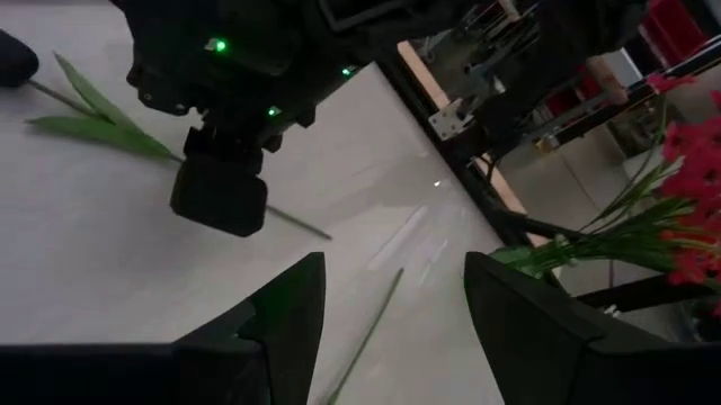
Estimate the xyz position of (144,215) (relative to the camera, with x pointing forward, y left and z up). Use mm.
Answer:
(298, 180, -8)

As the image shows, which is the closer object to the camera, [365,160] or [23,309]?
[23,309]

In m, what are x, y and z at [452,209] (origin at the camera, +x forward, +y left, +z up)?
(0.618, -0.151, -0.007)

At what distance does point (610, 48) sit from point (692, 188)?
0.146 m

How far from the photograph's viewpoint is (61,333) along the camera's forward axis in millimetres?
235

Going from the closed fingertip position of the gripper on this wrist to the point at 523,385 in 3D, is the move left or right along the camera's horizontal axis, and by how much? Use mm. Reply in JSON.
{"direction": "right", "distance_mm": 22}

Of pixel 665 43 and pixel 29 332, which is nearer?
pixel 29 332

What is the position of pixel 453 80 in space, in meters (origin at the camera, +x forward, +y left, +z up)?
(3.061, -0.762, 1.056)

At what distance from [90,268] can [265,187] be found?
136mm

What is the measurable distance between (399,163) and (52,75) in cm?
42.0

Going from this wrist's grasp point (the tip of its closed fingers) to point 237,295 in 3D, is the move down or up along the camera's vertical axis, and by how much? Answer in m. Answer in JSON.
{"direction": "down", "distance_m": 0.060}

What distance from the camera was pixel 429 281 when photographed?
0.499 meters

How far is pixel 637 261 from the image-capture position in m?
0.408

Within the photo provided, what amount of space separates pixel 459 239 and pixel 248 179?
0.408 metres

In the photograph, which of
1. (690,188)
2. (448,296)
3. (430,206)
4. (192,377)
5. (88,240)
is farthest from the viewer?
(430,206)

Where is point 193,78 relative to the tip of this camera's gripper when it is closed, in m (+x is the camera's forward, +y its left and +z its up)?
(0.067, 0.093, 0.081)

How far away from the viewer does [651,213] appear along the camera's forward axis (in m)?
0.378

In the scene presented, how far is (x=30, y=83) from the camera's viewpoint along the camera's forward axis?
28.3cm

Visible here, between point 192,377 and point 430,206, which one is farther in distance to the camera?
point 430,206

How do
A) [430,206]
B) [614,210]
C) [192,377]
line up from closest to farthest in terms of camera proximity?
[192,377] → [614,210] → [430,206]

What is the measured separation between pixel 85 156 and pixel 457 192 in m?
0.538

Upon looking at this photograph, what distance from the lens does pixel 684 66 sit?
130.84 inches

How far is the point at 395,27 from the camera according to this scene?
7.16 inches

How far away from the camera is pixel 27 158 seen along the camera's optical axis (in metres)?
0.263

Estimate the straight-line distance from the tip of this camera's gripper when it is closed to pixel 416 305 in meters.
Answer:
0.372

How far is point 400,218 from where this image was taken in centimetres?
51.7

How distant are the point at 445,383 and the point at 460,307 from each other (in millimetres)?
113
